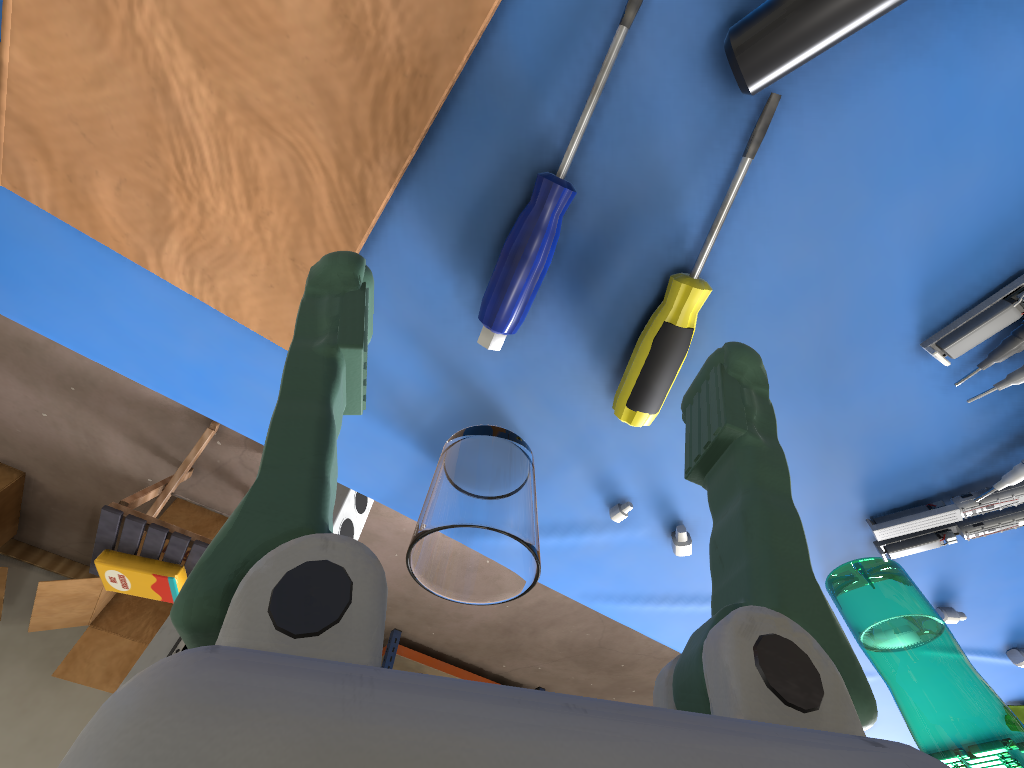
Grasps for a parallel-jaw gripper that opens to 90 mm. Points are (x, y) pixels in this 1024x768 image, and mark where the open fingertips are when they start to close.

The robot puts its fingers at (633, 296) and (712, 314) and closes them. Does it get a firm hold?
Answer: Yes

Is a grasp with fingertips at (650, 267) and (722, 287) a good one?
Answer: Yes

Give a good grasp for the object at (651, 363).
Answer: [[650, 270], [720, 289]]

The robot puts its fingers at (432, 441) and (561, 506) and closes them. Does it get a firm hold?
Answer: No

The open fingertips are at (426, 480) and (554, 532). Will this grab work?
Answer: Yes

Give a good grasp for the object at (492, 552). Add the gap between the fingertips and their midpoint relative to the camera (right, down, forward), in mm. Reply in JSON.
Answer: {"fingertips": [[408, 517], [547, 534]], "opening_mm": 90, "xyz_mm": [-22, 92, 278]}

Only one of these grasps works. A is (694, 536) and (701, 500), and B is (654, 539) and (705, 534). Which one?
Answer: B

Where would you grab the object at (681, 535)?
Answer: [[658, 534], [702, 532]]

